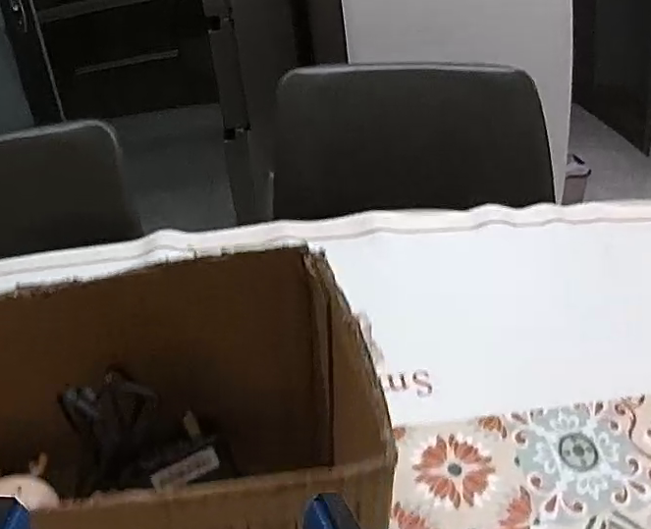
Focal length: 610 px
does point [569, 222] exceed 910 mm in distance from the camera
Format: JSON -> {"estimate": false}
Depth-wise, which is further back, point [405, 521] or point [186, 51]? Format: JSON -> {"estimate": "point [186, 51]"}
Camera-to-point [109, 230] range? Report lengths in mm. Format: JSON -> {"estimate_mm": 667}
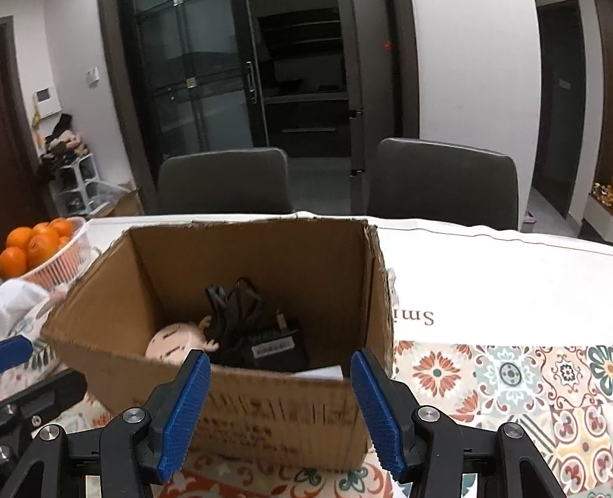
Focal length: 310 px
does point [200, 285] exceed 200 mm in distance from the camera
Format: JSON -> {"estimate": true}
Depth-wise, which is further back, point [354, 387] or point [337, 50]? Format: JSON -> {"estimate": "point [337, 50]"}
Camera-to-point [178, 52] range? Report lengths in mm. Format: JSON -> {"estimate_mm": 1257}
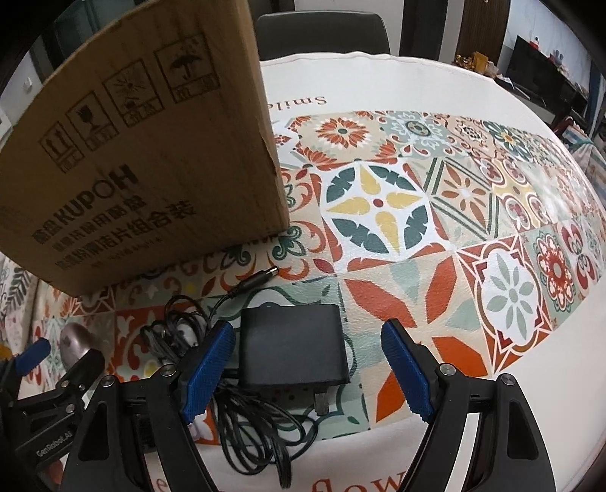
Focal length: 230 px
does point [380, 385] exceed 290 mm in distance from the camera
Format: JSON -> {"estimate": false}
Depth-wise, which is further back, point [389, 97] or point [409, 168]? Format: JSON -> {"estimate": "point [389, 97]"}
Camera-to-point [108, 290] range? Report lengths in mm. Format: JSON -> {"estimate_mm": 151}
